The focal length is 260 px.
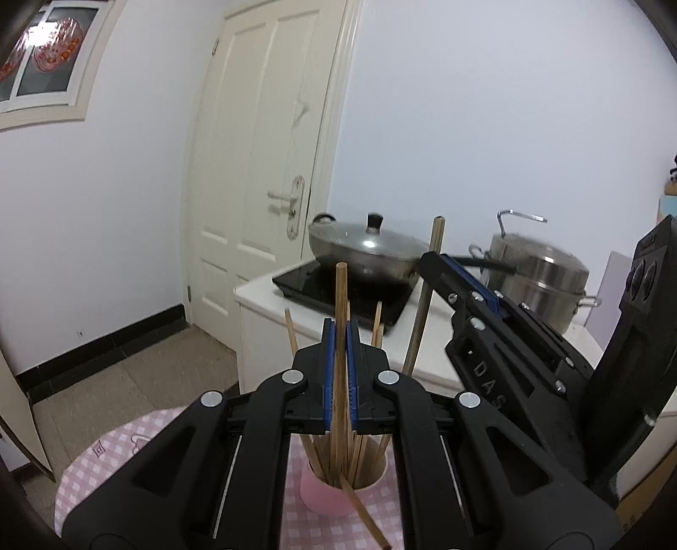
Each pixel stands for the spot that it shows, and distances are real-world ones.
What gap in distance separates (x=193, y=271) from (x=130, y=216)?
1.707ft

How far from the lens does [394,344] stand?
1.524ft

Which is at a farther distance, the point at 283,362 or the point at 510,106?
the point at 510,106

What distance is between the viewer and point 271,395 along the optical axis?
0.069 metres

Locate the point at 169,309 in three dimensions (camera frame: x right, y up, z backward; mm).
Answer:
(-1115, -314, -1426)

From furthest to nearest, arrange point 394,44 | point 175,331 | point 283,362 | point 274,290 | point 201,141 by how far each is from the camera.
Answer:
1. point 175,331
2. point 201,141
3. point 394,44
4. point 274,290
5. point 283,362

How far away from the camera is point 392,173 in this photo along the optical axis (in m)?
0.818

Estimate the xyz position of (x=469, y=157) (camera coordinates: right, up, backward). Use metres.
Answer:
(0.404, 0.324, -0.705)

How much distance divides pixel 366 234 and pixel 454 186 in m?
0.356

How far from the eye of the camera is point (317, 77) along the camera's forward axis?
2.750 ft

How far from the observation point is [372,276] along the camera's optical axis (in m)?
0.547

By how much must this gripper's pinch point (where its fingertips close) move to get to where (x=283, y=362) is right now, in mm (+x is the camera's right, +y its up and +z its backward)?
(-121, -181, -388)

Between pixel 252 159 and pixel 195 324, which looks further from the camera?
pixel 195 324

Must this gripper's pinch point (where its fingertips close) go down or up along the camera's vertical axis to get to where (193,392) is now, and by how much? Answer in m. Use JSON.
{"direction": "down", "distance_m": 0.607}

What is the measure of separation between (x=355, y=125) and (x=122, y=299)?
1.484m

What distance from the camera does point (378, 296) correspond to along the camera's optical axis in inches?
21.91

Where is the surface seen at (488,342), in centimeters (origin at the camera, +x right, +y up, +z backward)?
(5.2, -2.9, -7.9)

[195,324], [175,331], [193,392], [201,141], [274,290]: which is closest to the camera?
[274,290]

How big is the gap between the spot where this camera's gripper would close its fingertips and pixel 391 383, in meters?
0.057

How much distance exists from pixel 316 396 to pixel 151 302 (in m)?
1.687

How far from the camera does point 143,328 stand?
1.244 metres

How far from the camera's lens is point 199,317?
1472 millimetres

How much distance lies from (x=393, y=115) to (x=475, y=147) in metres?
0.290

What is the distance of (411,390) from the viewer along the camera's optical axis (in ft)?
0.238

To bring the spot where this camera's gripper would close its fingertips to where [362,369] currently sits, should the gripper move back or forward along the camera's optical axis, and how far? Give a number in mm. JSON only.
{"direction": "back", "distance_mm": 44}

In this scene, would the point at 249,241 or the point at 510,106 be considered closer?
the point at 510,106

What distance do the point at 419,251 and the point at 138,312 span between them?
5.126 ft
